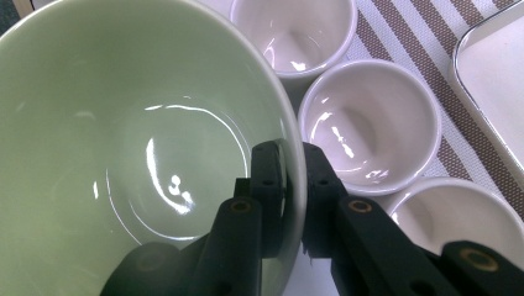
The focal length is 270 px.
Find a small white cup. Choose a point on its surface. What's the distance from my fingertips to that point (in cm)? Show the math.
Where the fingertips would meet: pixel (282, 163), depth ≈ 11.2 cm
Small white cup: pixel (370, 114), depth ≈ 17.1 cm
Ahead = object depth - fingertip depth = 17.1 - 11.2 = 5.9 cm
Right of the fingertips ≈ 6.1 cm
Down from the fingertips ≈ -2.8 cm
Straight-line distance = √(ahead² + right² + down²) = √(5.9² + 6.1² + (-2.8)²) = 8.9 cm
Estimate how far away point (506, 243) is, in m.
0.117
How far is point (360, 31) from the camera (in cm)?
19.5
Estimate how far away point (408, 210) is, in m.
0.174
